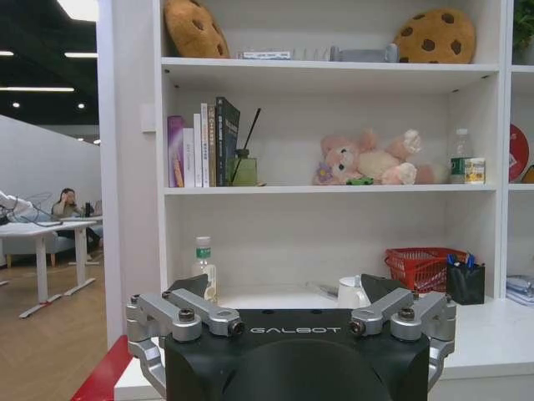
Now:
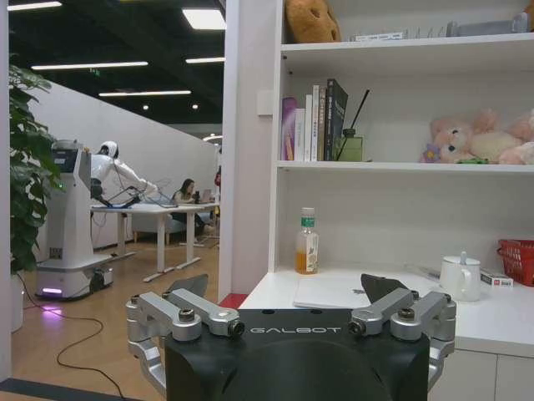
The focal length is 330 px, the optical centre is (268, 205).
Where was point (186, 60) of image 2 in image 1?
[66, 54]
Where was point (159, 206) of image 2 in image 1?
[37, 226]
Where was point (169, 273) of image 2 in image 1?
[55, 303]
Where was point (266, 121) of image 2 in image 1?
[152, 139]
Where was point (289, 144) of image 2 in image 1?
[178, 168]
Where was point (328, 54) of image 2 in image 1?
[215, 70]
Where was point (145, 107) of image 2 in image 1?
[15, 105]
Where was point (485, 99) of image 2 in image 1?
[367, 120]
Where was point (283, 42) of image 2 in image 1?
[164, 54]
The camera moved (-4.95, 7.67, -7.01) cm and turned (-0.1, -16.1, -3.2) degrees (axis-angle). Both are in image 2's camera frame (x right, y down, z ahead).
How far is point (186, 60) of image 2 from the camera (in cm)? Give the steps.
Same point in image 1: (66, 54)
Lens distortion: small
With the camera's turn undone = (66, 54) rotated by (0.1, 16.1, 3.2) degrees = (185, 63)
Shift in y = 63 - 60 = 3 px, too small to triangulate
Depth by eye ≈ 603.4 cm
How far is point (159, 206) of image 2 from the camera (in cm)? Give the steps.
Same point in image 1: (37, 226)
Lens distortion: small
With the camera's turn undone = (37, 226) rotated by (0.1, 16.1, 3.2) degrees = (154, 214)
Shift in y = 214 - 206 = 8 px, too small to triangulate
Depth by eye ≈ 378.3 cm
